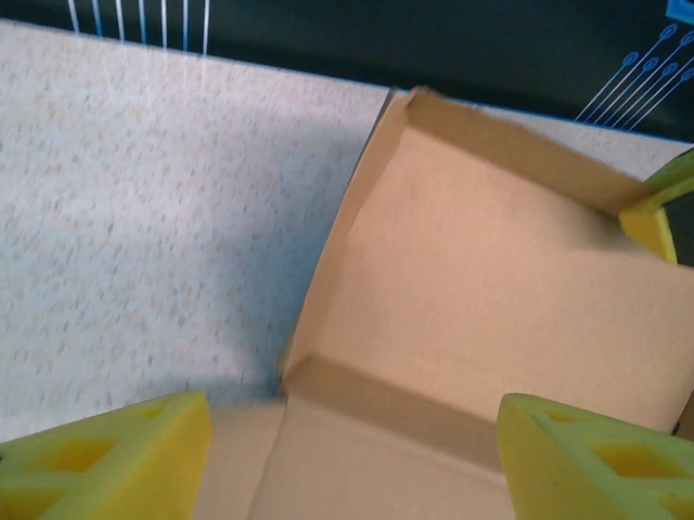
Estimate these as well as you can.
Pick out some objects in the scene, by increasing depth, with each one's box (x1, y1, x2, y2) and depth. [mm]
1. open cardboard box: [195, 92, 694, 520]; 264 mm
2. black mat: [0, 0, 694, 141]; 526 mm

